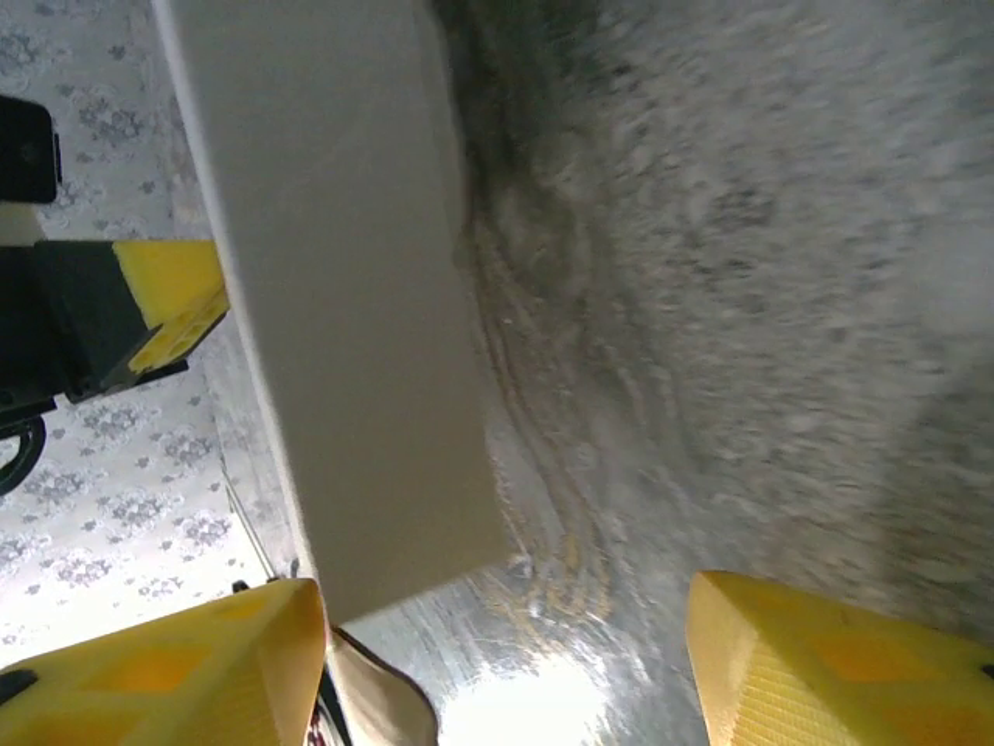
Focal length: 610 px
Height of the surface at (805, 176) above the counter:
0 centimeters
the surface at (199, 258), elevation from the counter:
4 centimeters
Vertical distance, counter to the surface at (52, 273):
9 centimeters
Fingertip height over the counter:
3 centimeters
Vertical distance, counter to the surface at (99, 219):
6 centimeters
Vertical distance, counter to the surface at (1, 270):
10 centimeters
